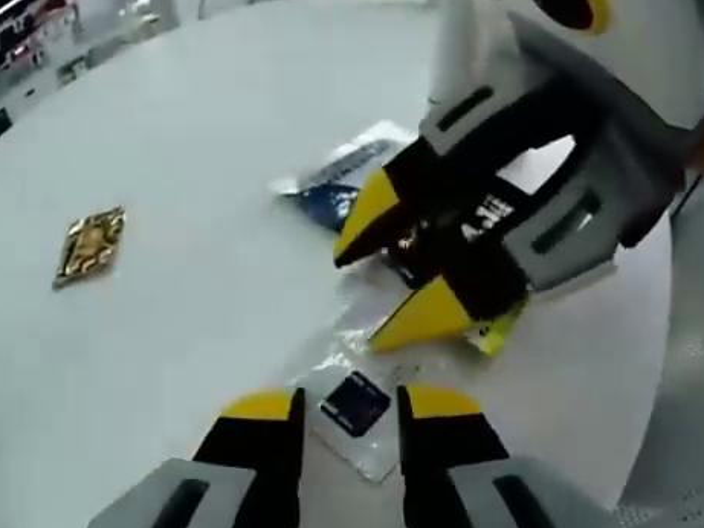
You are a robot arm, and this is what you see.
Measured from the camera, the farther of the round white table near column 171, row 333 and pixel column 356, row 170 is pixel column 356, row 170.
From the lens, the gold sachet near column 95, row 246 is about eighteen centimetres away.
The z-distance from the camera to the white tall container near column 454, row 29 is sixteen centimetres.
The range from the camera to the dark blue square near column 353, row 403 is thirteen centimetres.
The camera is separated from pixel column 384, row 16 by fifty-seven centimetres.
Between pixel column 167, row 57 and pixel column 298, row 185, the one lying at greater depth is pixel column 167, row 57.
